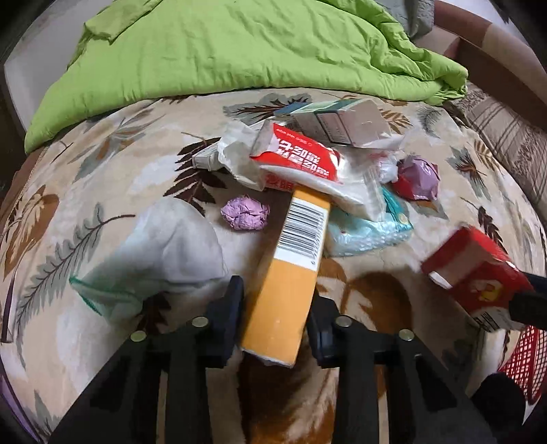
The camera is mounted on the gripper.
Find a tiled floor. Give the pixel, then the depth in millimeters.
I can't find the tiled floor in this picture.
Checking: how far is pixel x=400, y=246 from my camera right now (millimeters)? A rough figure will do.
157mm
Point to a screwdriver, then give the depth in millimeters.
I don't see the screwdriver anywhere in the frame.
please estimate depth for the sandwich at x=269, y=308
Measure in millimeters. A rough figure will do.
I can't answer that: there isn't a sandwich in the photo.
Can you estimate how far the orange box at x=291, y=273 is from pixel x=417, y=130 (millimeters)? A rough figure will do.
375mm
